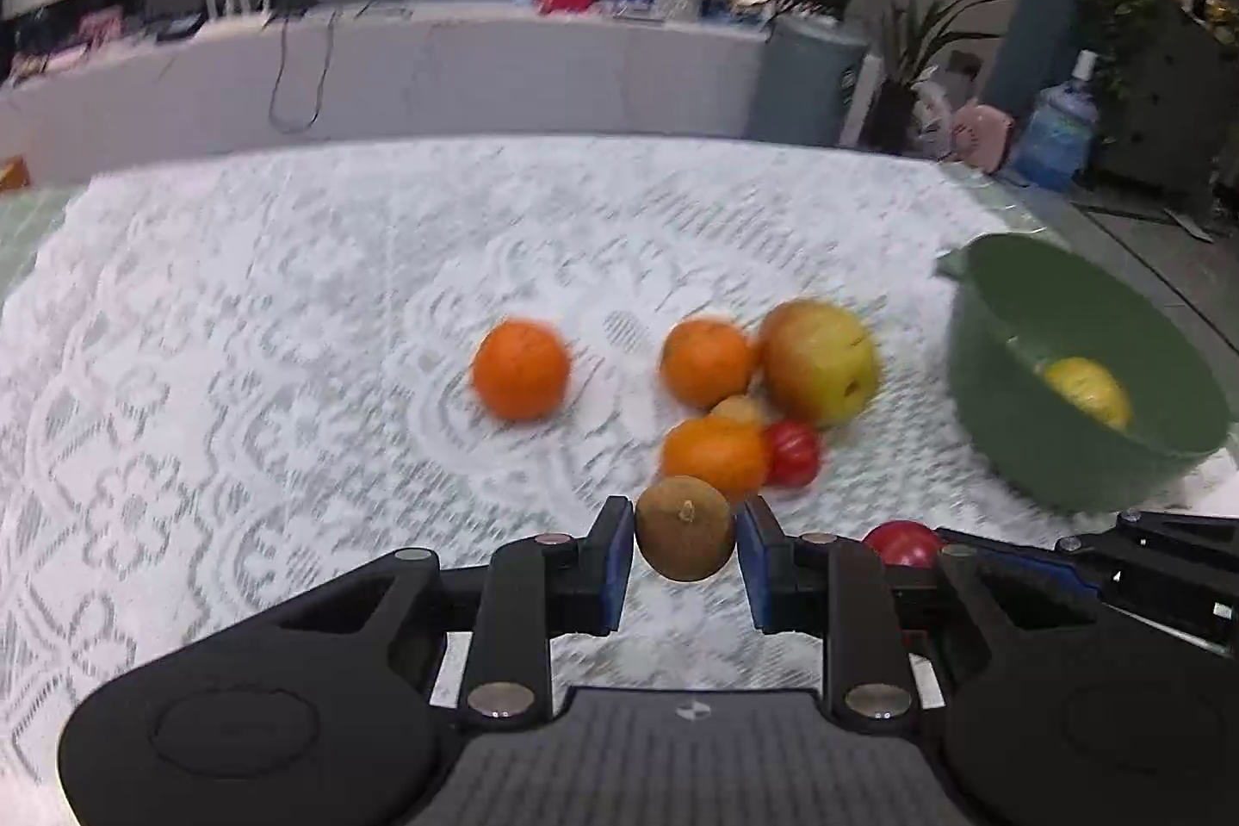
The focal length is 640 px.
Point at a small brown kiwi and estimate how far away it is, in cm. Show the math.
Location: (686, 540)
Edge pixels: (684, 476), (684, 581)
Size in the image = 581 - 476 = 105 px
True size ~ 2.5 cm
Distance from the camera = focal length * true size / size in the image = 640 * 2.5 / 105 = 15.2 cm
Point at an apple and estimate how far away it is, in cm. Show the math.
Location: (820, 365)
Edge pixels: (808, 300), (831, 425)
Size in the image = sqrt((831 - 808)**2 + (425 - 300)**2) = 127 px
True size ~ 6.2 cm
Distance from the camera = focal length * true size / size in the image = 640 * 6.2 / 127 = 31.2 cm
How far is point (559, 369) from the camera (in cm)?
28.7
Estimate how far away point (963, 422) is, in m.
0.331
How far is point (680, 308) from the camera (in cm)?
38.6
